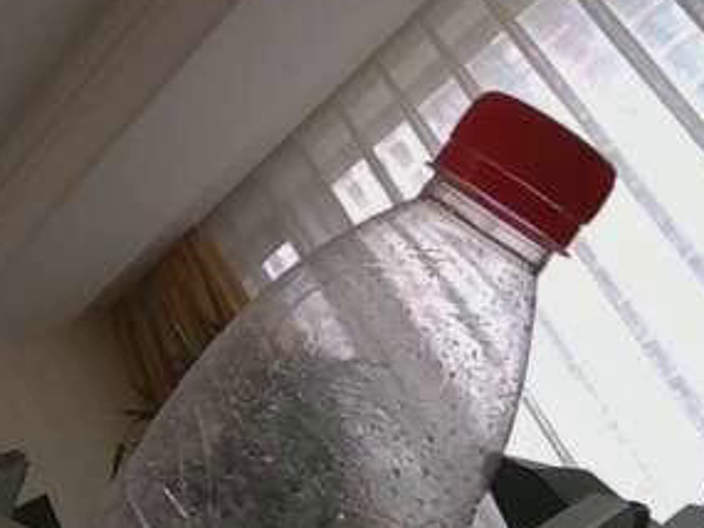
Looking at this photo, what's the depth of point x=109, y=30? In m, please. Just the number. 2.35
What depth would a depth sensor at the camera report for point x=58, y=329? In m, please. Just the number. 3.24
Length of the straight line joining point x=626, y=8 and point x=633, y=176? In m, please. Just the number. 0.44
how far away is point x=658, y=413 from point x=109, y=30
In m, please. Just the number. 1.69
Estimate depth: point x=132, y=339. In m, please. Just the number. 3.37
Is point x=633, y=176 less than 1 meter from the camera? Nope
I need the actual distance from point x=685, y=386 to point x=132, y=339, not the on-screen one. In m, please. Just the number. 1.80
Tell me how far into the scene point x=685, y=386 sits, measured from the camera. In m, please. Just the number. 2.55
